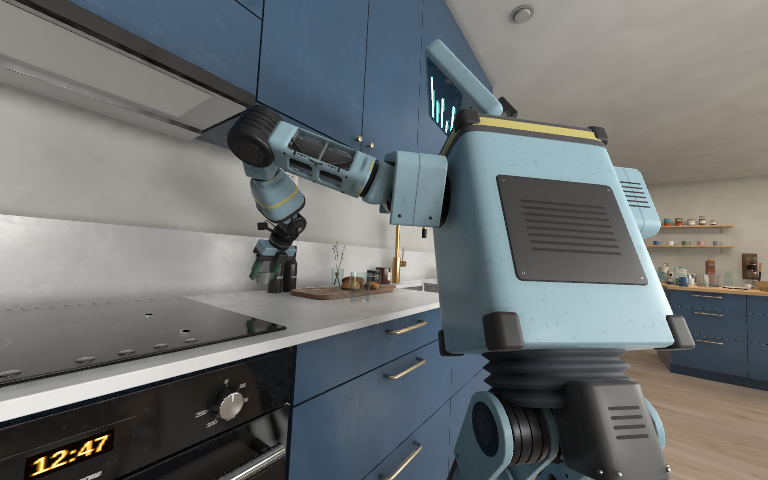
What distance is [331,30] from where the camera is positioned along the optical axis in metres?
0.957

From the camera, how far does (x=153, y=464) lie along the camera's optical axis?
1.298ft

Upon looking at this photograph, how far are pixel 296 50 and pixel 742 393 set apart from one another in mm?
4319

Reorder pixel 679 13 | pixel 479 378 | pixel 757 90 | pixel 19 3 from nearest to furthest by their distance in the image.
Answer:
pixel 19 3
pixel 479 378
pixel 679 13
pixel 757 90

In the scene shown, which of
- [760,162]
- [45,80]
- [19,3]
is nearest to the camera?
[19,3]

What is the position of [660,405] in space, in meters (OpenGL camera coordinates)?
(2.173, -1.301, -2.285)

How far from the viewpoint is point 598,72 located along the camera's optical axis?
7.349ft

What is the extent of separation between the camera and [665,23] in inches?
69.58

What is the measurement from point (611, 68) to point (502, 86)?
760mm

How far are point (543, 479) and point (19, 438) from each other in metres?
0.865

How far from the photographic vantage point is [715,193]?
181.89 inches

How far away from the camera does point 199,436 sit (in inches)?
17.29

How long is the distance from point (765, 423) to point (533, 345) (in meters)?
3.240

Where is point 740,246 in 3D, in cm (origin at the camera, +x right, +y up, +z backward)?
(542.8, -9.9, -442.6)

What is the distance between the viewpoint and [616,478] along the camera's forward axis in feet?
1.189

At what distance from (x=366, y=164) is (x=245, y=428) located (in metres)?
0.526

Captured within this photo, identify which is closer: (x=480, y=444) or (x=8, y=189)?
(x=480, y=444)

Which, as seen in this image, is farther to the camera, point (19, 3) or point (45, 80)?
point (45, 80)

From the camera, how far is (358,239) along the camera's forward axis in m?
1.654

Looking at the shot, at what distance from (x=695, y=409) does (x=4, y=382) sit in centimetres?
360.4

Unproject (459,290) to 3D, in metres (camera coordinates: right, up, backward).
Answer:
(0.140, -0.094, -0.538)

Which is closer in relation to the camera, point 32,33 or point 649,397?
point 32,33

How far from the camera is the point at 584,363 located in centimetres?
45.5
